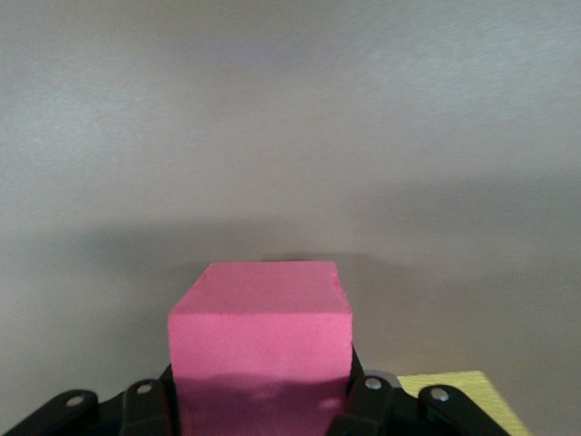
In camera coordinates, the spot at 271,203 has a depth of 20.2 cm.
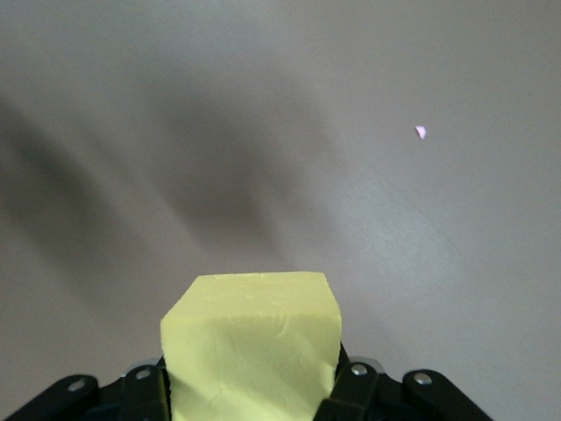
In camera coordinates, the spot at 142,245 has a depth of 31.5 cm.
